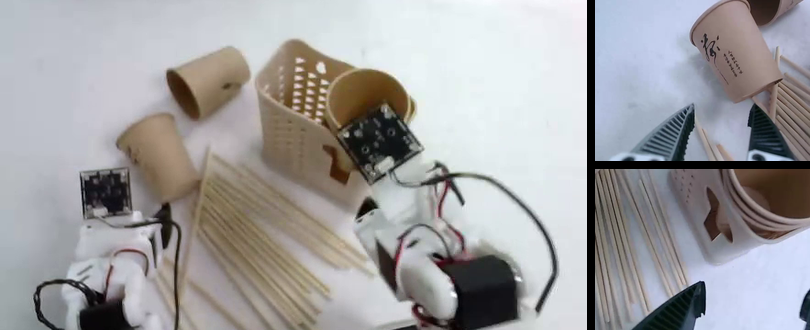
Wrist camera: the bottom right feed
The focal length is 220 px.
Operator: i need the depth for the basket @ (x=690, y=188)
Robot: approximately 24.1 centimetres
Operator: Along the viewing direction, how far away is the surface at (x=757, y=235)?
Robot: approximately 17.3 centimetres
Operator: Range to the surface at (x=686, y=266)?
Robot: approximately 28.4 centimetres
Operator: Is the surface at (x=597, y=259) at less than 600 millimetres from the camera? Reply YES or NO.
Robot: YES
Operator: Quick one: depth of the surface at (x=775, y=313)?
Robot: approximately 29.1 centimetres
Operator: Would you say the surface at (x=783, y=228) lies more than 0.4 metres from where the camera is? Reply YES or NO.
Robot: NO
